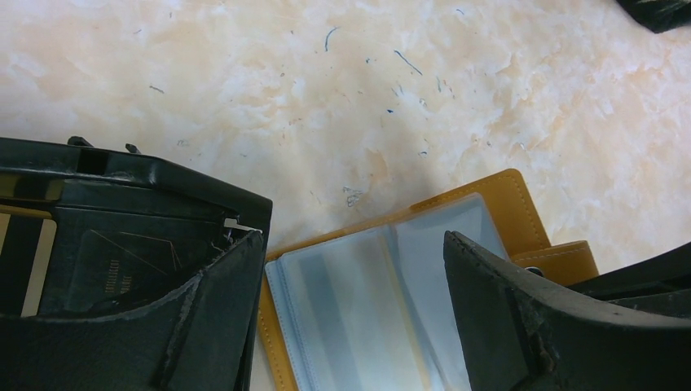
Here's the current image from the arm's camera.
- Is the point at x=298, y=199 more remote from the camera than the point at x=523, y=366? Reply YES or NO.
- YES.
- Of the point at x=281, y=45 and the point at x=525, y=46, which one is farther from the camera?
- The point at x=525, y=46.
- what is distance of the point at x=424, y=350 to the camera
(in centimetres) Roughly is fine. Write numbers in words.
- Eighteen centimetres.
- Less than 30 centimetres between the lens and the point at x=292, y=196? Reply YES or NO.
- YES.
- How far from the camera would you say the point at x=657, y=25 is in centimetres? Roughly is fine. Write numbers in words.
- Thirty-two centimetres.
